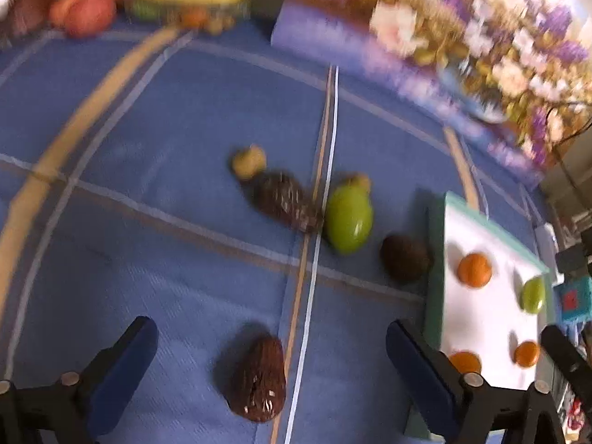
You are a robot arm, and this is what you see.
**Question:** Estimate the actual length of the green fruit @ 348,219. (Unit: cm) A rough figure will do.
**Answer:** 5

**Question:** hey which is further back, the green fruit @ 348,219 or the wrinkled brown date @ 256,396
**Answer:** green fruit

